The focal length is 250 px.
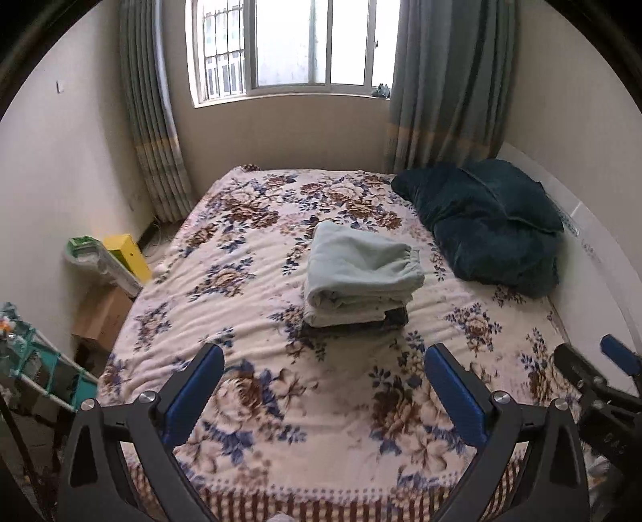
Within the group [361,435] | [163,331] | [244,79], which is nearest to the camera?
[361,435]

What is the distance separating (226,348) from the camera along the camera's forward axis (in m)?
0.638

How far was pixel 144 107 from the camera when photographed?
1065 millimetres

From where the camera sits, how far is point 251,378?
585mm

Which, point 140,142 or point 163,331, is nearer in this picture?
point 163,331

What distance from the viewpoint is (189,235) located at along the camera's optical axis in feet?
3.334

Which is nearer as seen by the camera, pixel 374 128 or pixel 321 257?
pixel 321 257

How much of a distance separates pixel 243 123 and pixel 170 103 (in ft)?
2.064

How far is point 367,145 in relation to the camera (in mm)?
1477

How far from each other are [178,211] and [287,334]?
5.671 ft

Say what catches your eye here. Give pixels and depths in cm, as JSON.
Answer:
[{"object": "bed", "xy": [249, 305], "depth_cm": 73.5}, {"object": "pale green pants", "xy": [361, 265], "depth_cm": 56.1}]

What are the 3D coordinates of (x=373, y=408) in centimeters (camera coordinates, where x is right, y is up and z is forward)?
(13.5, -33.6, 53.5)

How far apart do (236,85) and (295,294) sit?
1.615 metres

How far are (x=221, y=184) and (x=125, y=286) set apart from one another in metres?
0.881

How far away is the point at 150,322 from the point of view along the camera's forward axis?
69.8 cm

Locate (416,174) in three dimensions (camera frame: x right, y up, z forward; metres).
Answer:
(0.520, 0.533, 1.154)

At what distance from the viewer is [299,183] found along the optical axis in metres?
1.274

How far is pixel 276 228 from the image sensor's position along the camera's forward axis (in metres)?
1.020
